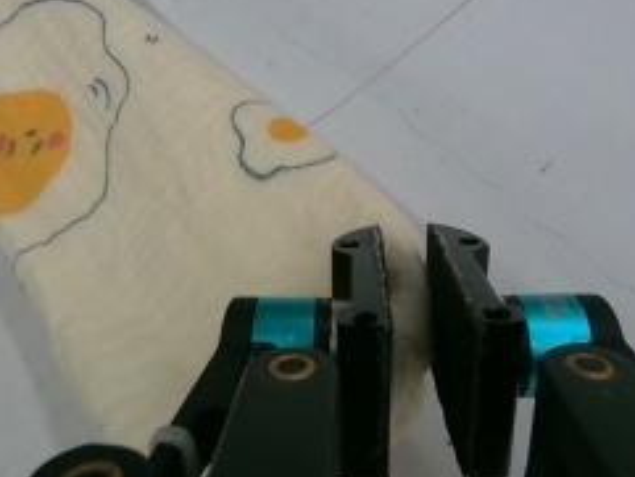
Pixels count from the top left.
pixel (40, 264) vs pixel (212, 61) farther: pixel (212, 61)
pixel (238, 96) vs pixel (177, 475) farther: pixel (238, 96)
pixel (457, 349) vs pixel (109, 143) farther: pixel (109, 143)
